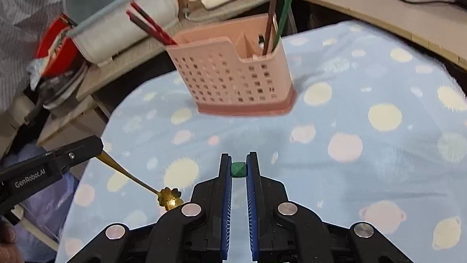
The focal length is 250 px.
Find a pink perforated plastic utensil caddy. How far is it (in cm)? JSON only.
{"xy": [217, 59], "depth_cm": 35.8}
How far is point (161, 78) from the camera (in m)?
0.654
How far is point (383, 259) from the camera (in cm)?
5.0
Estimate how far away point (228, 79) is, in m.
0.378
